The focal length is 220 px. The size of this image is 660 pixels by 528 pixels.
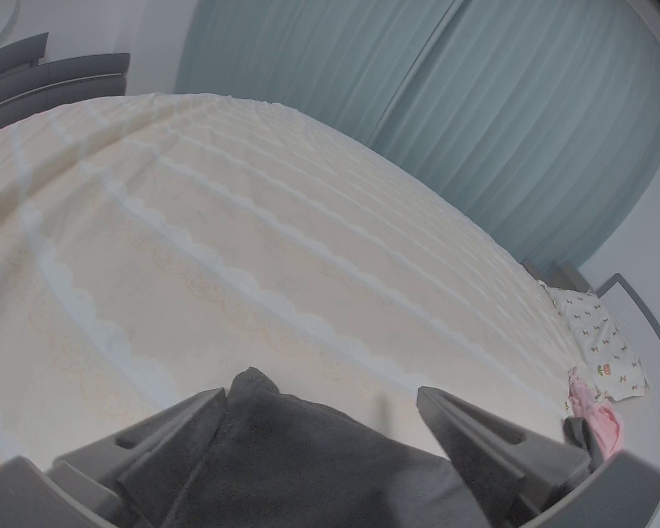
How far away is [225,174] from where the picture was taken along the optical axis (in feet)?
0.713

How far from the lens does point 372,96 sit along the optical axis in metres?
1.037

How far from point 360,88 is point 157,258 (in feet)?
4.503

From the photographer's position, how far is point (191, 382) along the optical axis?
7.8cm

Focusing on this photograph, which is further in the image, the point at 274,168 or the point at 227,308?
the point at 274,168

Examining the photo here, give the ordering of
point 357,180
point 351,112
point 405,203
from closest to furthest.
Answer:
point 357,180, point 405,203, point 351,112

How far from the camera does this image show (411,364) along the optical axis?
0.144m

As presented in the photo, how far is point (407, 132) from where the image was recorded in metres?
1.093

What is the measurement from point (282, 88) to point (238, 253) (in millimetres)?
1508

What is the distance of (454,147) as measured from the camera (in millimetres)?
1040

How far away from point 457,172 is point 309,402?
1378 millimetres

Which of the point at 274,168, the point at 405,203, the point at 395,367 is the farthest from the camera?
the point at 405,203

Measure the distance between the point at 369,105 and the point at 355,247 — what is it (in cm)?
122.8

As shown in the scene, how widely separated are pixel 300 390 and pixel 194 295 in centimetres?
7.8

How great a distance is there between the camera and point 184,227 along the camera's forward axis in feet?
0.457

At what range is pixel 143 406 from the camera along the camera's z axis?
6.0 centimetres

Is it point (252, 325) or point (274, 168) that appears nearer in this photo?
point (252, 325)

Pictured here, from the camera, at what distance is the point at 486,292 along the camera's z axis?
1.088 ft

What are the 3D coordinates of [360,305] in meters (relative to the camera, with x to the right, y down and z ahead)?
(0.024, 0.031, 0.165)

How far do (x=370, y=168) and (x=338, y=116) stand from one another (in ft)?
2.757

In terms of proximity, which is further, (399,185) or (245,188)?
(399,185)

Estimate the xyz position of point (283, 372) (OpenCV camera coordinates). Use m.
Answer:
(-0.024, 0.056, 0.102)

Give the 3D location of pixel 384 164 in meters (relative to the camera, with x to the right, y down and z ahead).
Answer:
(0.202, -0.371, 0.767)
